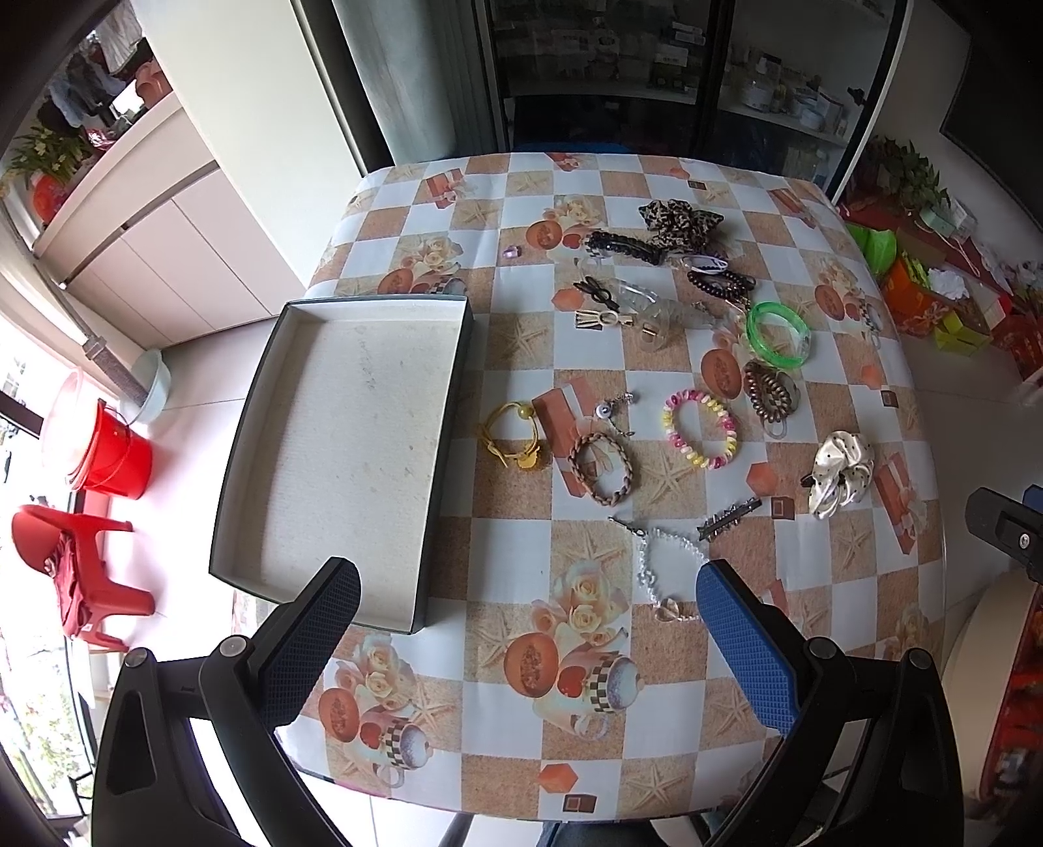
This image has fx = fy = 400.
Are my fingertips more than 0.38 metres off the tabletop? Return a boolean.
False.
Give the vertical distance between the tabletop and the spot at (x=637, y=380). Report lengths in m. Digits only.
0.000
